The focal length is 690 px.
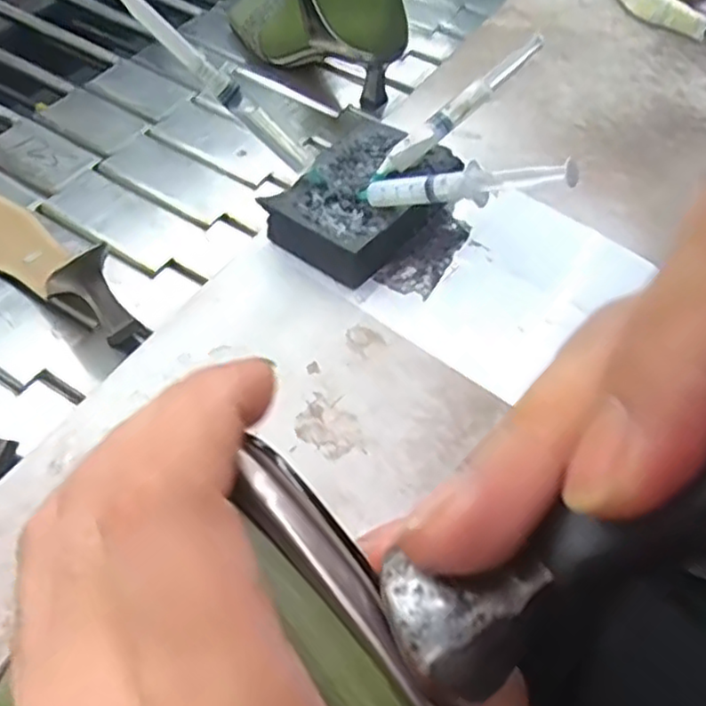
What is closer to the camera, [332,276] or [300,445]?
[300,445]

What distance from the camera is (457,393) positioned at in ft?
1.363

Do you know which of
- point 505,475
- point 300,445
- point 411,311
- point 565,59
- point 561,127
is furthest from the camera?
point 565,59

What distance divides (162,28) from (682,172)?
408 mm

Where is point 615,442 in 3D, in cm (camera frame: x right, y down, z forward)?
(3.6, 1.2, 9.6)

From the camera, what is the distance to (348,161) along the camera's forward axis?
1.604 feet

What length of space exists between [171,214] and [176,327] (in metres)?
0.170

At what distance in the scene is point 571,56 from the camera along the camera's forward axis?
26.01 inches

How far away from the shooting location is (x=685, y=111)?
0.618m

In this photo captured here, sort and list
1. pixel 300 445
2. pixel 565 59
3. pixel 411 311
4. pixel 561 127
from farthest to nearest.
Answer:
pixel 565 59
pixel 561 127
pixel 411 311
pixel 300 445

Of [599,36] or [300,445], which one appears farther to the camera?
[599,36]

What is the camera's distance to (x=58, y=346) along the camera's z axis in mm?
482

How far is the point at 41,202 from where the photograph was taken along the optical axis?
1.858 feet

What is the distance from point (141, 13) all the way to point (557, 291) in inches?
12.27

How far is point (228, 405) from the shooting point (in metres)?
0.127

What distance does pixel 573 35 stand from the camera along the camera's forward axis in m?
0.685

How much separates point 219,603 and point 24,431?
38.1cm

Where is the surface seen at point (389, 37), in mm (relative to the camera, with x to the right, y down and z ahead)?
(32, -281, 618)

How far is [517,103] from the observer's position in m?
0.591

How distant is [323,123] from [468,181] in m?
0.309

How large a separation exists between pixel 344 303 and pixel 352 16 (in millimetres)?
309

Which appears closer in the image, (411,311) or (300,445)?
(300,445)

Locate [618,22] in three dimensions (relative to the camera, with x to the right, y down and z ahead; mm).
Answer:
(269, -335, 703)
